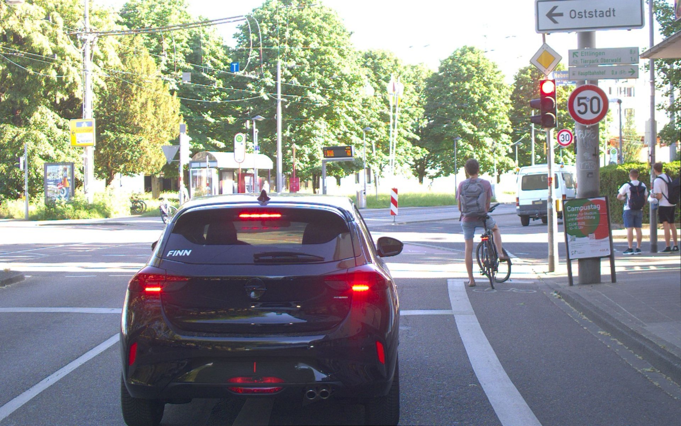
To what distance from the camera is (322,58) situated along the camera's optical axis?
74865 millimetres

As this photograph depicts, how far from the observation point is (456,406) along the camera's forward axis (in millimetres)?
8399

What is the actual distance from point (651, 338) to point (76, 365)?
5.14 m

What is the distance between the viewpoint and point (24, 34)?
63.7 meters

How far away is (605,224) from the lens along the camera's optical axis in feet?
125

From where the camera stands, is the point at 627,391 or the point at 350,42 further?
the point at 350,42

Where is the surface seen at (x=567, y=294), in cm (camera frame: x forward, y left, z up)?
(1670, -315, -117)

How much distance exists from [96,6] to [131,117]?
6289 mm

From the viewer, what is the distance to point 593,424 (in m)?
7.87

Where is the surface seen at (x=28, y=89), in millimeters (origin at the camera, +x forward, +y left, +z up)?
(59226, 15097, 5775)

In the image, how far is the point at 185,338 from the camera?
6.94 metres

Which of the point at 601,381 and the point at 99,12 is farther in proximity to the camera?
the point at 99,12

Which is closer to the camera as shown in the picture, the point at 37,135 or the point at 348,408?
the point at 348,408

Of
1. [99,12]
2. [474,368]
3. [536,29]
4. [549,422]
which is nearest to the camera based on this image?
[549,422]

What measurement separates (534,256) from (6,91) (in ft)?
137

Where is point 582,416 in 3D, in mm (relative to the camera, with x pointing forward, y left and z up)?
(8168, -1641, -1385)

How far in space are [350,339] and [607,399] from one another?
2.57m

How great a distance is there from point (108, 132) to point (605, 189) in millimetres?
25195

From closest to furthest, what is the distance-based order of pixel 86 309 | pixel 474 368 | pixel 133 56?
pixel 474 368 → pixel 86 309 → pixel 133 56

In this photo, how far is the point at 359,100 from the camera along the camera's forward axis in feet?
257

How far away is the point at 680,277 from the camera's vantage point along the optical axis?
18.5 meters

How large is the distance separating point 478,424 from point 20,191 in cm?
5652

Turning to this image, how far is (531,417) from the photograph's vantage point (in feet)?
26.4
